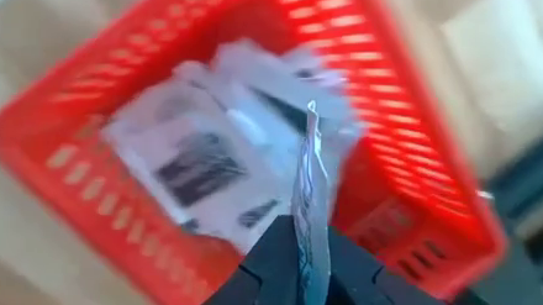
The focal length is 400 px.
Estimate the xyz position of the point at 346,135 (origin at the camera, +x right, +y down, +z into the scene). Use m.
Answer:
(0.034, -0.008, 0.181)

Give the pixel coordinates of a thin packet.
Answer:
(309, 206)

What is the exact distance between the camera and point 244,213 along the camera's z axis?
17.2cm

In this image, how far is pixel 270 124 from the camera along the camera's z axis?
0.167 metres

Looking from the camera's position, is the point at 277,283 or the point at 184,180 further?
the point at 184,180

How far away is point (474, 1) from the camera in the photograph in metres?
0.193

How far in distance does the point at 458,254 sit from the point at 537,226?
94 mm

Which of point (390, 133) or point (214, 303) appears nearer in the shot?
point (214, 303)

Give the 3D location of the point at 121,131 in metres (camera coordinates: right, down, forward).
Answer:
(-0.059, -0.008, 0.157)

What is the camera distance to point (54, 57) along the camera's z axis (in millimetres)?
154

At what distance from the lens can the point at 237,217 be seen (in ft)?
0.563

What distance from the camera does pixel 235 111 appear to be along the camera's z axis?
163 mm

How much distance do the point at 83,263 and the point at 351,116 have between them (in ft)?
0.458

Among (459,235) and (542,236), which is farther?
(542,236)

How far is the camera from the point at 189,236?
0.171 metres

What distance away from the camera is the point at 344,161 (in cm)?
18.8

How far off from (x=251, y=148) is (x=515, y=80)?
14.9cm
